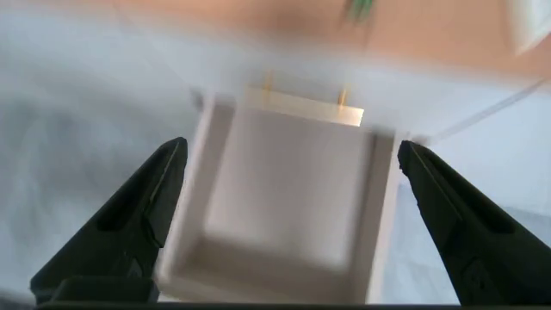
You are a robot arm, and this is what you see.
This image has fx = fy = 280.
Which of pixel (x=46, y=238) and pixel (x=423, y=274) is the camera farther from? Answer: pixel (x=46, y=238)
For this image, determine the depth of the drawer seen at (x=288, y=198). (Unit: cm) No need to be exact. Answer: approx. 57 centimeters
From where this photo was taken, how far away is pixel (x=353, y=39) in cm? No need to be exact. Answer: approx. 22 centimeters
Work out which of pixel (x=380, y=24) and pixel (x=61, y=156) is closer to the camera. Answer: pixel (x=380, y=24)
How far into the scene is pixel (x=88, y=145), counting from the camera in cm? No need to be exact. Answer: approx. 98 centimeters
How far away from the viewer does pixel (x=188, y=25) sit in cm? No need to be exact. Answer: approx. 23 centimeters
